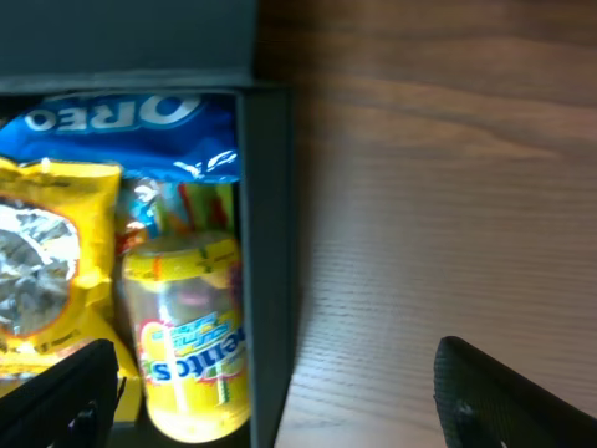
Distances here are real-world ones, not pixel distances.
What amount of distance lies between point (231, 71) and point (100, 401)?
10.0cm

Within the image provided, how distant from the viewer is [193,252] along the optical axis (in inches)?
7.06

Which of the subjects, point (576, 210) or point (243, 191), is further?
point (576, 210)

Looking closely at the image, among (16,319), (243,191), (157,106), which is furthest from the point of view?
(16,319)

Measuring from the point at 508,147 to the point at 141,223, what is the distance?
0.636ft

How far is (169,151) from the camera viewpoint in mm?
178

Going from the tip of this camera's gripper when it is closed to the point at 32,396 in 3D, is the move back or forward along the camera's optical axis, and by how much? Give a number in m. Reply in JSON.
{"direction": "back", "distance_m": 0.032}

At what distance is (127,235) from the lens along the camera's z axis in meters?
0.224

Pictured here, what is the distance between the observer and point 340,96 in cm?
20.3

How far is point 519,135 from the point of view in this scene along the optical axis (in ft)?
0.644

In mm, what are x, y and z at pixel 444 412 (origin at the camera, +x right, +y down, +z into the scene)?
(33, 43, 93)

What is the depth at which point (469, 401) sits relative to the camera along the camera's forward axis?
0.082 m

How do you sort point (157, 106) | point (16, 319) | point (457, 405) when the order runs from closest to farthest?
point (457, 405)
point (157, 106)
point (16, 319)

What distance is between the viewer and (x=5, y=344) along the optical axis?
199mm

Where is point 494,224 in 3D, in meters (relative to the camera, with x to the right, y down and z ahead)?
(0.099, 0.000, 0.212)

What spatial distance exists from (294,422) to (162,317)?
0.147 m

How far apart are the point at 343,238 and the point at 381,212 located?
0.025 meters

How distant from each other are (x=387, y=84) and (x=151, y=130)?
0.374 feet

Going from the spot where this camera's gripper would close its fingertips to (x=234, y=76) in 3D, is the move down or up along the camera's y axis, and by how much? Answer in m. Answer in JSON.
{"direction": "up", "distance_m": 0.082}

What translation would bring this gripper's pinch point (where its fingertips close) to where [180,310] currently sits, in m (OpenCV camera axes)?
(-0.046, 0.004, 0.083)

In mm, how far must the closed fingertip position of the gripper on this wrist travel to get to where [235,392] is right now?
112

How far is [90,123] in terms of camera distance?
18.0 cm

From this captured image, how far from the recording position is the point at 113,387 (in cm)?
9.1

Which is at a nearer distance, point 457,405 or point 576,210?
point 457,405

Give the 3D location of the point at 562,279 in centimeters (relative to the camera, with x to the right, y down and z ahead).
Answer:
(13.5, 2.8, 21.5)

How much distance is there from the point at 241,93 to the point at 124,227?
13.0 centimetres

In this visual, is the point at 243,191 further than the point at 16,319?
No
